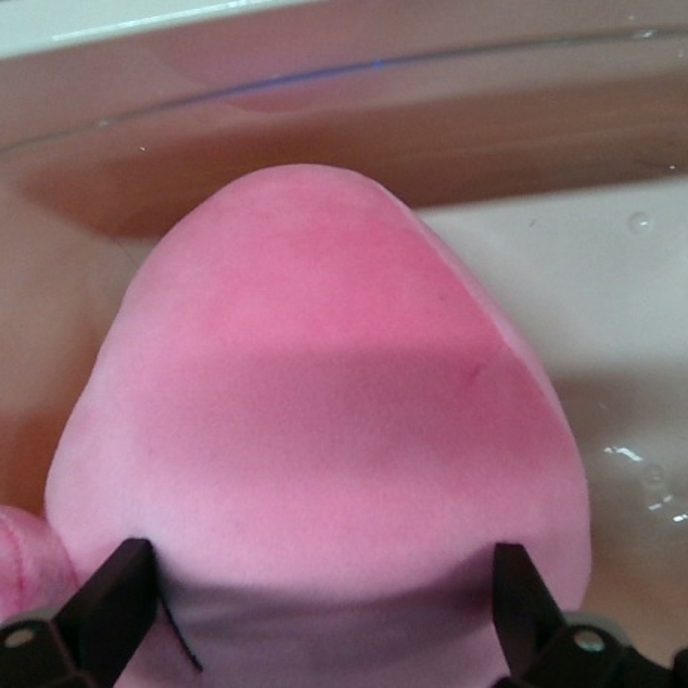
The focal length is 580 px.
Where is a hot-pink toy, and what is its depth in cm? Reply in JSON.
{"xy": [313, 411], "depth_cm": 14.3}
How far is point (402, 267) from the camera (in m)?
0.158
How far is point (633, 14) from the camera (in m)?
0.189
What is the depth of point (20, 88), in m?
0.155
